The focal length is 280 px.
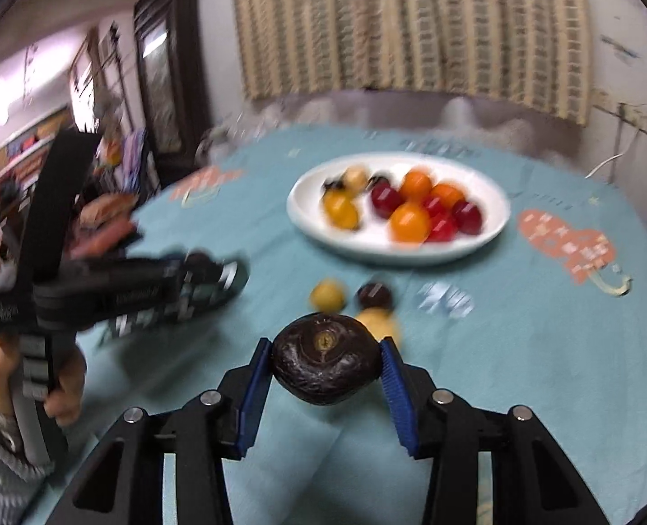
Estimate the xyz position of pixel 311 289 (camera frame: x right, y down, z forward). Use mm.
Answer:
(-10, 23, 238)

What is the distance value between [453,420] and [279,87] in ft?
4.256

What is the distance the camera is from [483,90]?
26.73 inches

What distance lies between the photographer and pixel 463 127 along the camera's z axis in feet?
2.874

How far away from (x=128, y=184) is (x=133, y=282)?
6.682ft

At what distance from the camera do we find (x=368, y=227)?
0.974 feet

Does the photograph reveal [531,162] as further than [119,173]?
No

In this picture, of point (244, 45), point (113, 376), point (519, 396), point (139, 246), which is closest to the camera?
point (519, 396)

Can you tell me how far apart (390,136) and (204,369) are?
587 mm

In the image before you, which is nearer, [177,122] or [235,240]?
[235,240]

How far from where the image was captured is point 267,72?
1.045 meters

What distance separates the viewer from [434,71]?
71.0cm

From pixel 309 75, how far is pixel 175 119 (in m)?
0.850

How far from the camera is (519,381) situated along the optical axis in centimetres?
14.0

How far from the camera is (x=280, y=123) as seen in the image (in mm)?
1279

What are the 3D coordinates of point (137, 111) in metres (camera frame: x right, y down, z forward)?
(-1.339, -1.107, 1.447)

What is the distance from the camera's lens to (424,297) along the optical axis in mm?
215

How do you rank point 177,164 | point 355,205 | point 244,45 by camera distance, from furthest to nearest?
1. point 177,164
2. point 244,45
3. point 355,205

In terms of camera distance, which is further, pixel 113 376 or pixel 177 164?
pixel 177 164

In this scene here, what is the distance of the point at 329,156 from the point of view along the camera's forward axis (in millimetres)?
502

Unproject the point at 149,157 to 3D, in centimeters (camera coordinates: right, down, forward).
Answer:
(-128.1, -79.1, 165.4)

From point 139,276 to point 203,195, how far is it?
35.3 centimetres

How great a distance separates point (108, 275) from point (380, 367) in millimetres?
132
